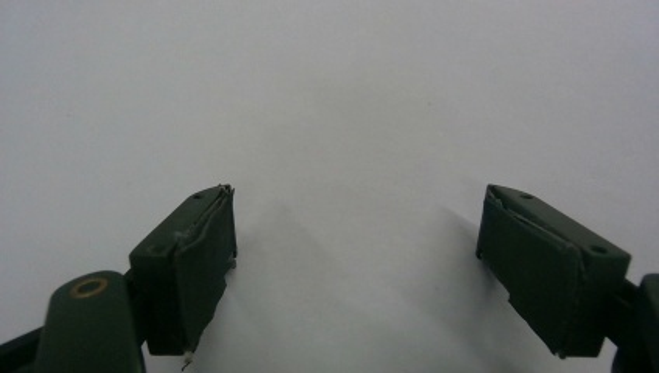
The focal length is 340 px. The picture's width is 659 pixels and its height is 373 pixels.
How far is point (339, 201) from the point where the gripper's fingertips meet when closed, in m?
0.007

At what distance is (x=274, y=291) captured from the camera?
0.340ft

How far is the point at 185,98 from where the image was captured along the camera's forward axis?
0.14 meters

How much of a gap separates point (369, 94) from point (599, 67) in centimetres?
10.4

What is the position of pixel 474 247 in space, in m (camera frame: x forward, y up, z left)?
(0.111, -0.020, -0.048)

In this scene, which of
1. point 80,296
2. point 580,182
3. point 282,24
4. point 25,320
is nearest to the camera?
point 80,296

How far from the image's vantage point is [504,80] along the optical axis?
5.69 inches

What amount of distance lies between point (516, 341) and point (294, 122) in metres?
0.10

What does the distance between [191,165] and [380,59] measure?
9.2 cm

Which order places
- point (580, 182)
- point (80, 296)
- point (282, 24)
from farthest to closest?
1. point (282, 24)
2. point (580, 182)
3. point (80, 296)

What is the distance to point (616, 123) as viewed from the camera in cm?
13.4

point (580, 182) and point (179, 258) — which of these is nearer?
point (179, 258)

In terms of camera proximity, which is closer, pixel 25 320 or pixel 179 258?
pixel 179 258

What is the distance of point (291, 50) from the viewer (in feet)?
0.51

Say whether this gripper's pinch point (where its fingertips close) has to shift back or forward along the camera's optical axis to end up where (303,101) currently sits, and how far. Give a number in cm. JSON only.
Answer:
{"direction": "forward", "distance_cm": 2.6}

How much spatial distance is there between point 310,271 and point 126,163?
79 mm

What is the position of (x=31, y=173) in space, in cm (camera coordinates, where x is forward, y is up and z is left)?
(12.2, 0.5, 10.8)

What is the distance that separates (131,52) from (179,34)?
0.02 m

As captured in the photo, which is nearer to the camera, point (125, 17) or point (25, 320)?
point (25, 320)

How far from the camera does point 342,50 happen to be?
15.3 cm

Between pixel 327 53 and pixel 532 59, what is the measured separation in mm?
92

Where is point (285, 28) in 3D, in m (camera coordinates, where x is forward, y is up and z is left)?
(0.162, 0.076, 0.021)

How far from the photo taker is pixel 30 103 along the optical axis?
137 millimetres

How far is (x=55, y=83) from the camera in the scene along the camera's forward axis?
14.2cm

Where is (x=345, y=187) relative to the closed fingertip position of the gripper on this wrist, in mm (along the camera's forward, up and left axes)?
(8, 6, 3)

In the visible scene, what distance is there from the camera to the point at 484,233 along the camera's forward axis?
9.0 cm

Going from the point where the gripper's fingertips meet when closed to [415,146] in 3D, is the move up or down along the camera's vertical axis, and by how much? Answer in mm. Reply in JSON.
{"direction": "up", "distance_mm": 21}
